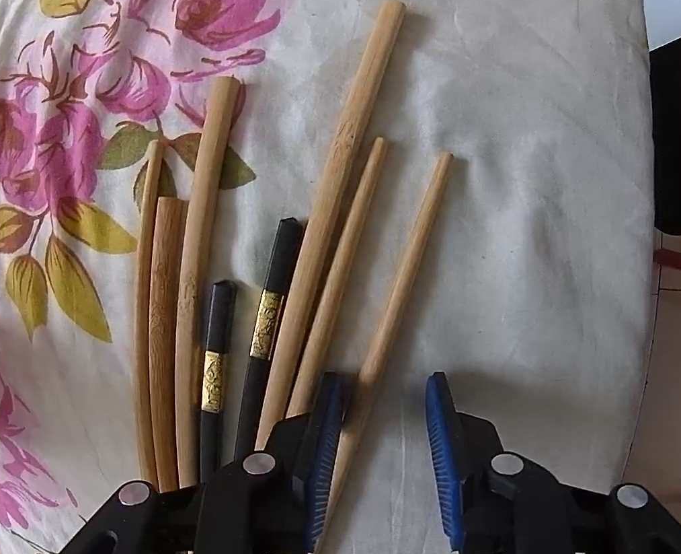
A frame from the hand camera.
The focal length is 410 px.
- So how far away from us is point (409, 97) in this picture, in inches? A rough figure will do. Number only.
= 5
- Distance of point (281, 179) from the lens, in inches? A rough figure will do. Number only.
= 5
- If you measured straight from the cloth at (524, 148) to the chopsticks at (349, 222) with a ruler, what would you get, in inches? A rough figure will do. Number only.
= 2
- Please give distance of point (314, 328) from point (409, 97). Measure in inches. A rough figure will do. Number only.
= 3
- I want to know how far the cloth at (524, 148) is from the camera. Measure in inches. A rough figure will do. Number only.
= 5
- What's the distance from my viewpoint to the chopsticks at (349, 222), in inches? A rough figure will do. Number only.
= 5
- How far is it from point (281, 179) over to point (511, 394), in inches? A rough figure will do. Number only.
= 4
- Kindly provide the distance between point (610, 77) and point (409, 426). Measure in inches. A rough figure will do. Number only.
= 5
